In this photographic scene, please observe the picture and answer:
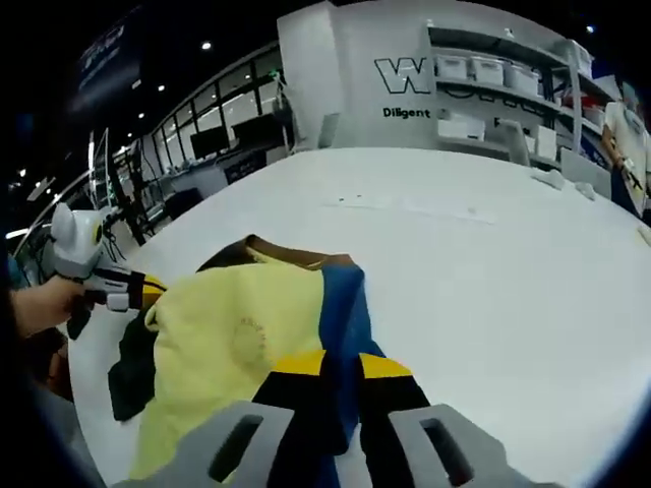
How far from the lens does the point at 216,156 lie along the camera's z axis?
224.0cm

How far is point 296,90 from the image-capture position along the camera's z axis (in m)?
1.866

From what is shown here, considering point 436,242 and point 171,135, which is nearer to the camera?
point 436,242

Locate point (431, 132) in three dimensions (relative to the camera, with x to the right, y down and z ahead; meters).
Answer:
(1.054, -1.370, 1.953)

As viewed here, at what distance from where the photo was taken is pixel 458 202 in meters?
0.328

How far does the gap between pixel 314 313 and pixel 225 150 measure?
304.4 cm

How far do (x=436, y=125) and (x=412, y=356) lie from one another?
192.2 centimetres

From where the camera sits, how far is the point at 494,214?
28.7 cm

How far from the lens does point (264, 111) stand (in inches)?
112.07

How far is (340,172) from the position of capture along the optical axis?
54.7 centimetres

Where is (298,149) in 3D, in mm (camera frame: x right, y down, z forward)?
(-458, -1238, 2287)

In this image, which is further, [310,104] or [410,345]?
[310,104]

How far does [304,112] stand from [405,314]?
98.69 inches

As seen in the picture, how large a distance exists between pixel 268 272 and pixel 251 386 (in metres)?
0.089

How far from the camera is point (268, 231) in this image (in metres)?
0.325

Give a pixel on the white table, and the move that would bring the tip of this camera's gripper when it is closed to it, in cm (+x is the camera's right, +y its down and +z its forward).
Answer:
(510, 264), offset (19.1, -4.4, 6.4)

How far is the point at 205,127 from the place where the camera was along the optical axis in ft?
10.825

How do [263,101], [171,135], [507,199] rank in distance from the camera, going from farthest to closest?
1. [171,135]
2. [263,101]
3. [507,199]
